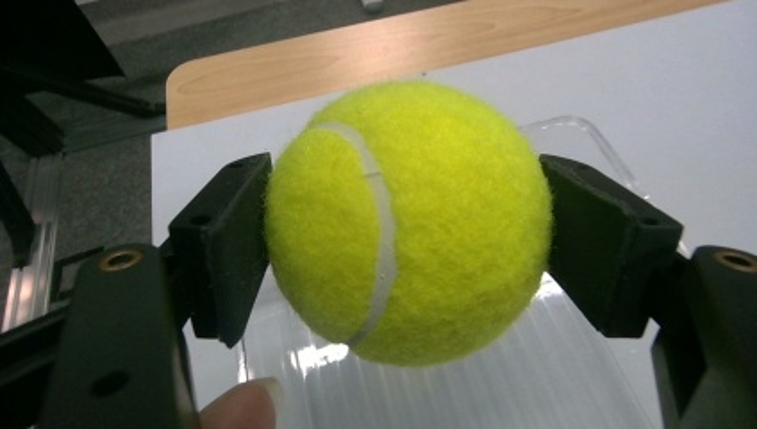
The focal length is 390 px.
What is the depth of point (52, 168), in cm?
111.0
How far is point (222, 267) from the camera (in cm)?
7.8
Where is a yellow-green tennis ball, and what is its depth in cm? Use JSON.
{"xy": [407, 206], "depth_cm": 8.0}
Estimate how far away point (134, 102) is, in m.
1.15
